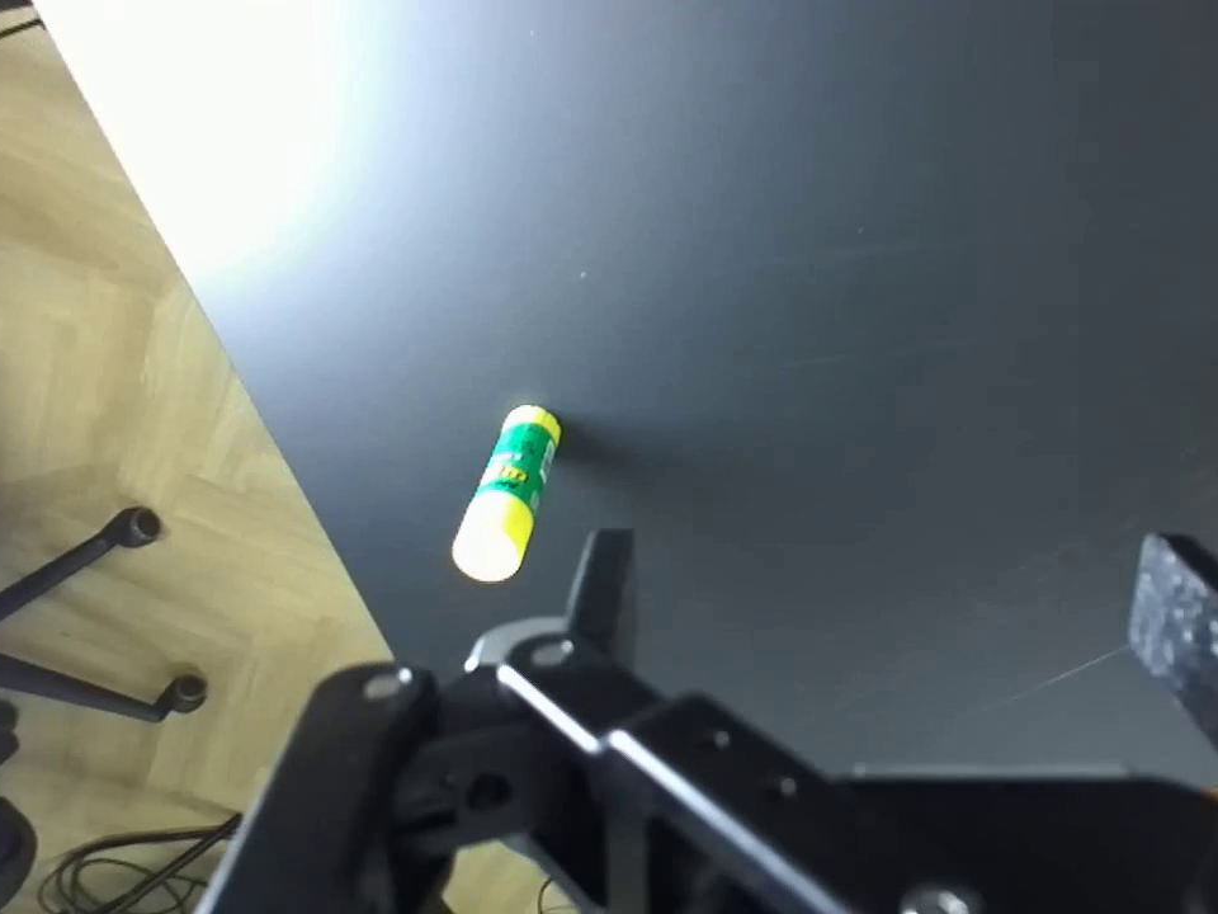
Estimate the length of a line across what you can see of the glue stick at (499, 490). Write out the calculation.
Actual size ≈ 3.1 cm
Edge pixels: (479, 482), (538, 505)
Size in pixels = √((538 - 479)² + (505 - 482)²) = 63 px
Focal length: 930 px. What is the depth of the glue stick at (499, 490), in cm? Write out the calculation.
Distance = focal length × actual size / size in pixels = 930 × 3.1 / 63 = 45.8 cm
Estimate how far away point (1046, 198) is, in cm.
44.2
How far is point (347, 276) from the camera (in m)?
0.47
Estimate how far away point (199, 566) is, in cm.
153.8
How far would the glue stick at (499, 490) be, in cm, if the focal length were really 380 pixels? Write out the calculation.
Distance = focal length × actual size / size in pixels = 380 × 3.1 / 63 = 18.7 cm
